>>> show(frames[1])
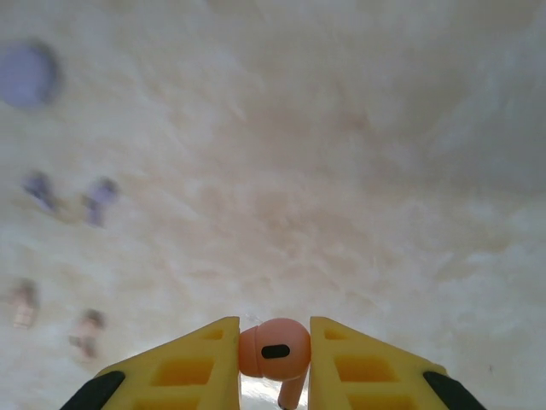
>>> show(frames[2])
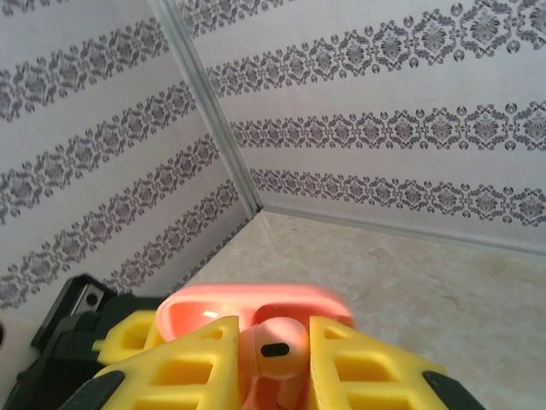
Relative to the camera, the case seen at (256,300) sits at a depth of 95 mm.
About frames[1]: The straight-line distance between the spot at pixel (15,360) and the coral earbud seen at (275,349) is 283 mm.
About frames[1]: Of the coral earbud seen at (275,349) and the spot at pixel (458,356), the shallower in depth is the coral earbud seen at (275,349).
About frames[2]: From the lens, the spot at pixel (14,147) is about 559 mm away.
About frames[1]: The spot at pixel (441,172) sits 219 mm from the camera.
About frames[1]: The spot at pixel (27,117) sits 271 mm from the camera.
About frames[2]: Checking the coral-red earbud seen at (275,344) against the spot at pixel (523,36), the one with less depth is the coral-red earbud seen at (275,344).
